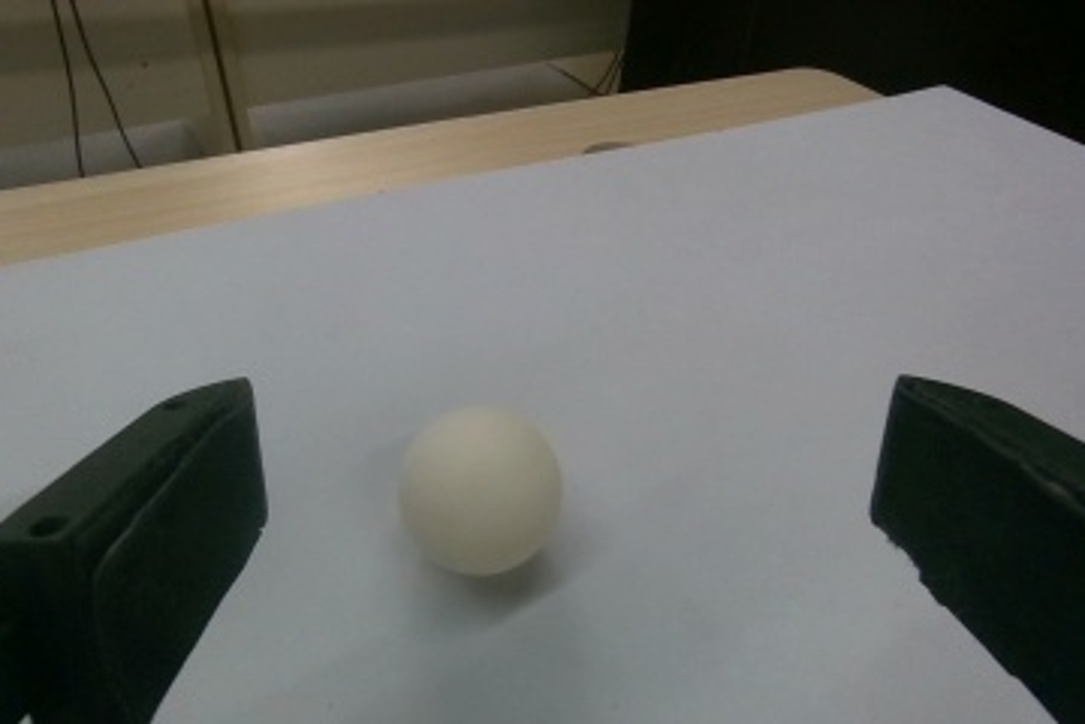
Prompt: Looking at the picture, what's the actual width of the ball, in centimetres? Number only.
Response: 3.8

